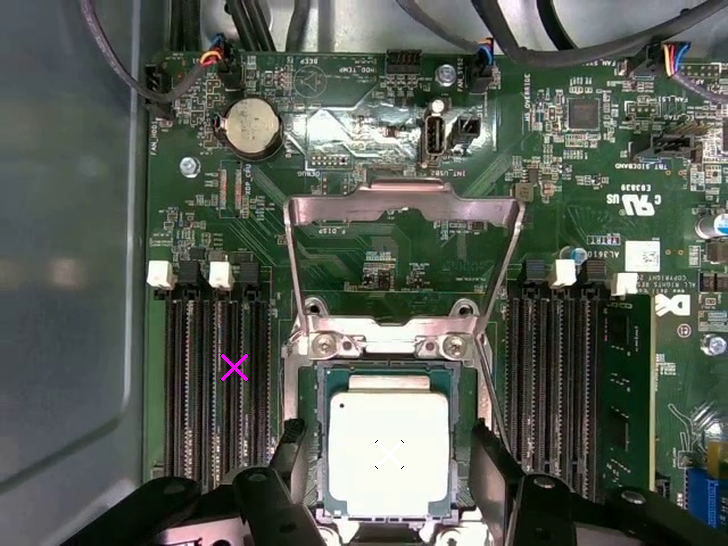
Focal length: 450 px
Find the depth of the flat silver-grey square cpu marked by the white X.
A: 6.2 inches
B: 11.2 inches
A: 6.2 inches

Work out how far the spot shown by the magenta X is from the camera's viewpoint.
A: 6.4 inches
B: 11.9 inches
A: 6.4 inches

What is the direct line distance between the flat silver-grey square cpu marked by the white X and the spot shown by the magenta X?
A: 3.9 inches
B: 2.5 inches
B: 2.5 inches

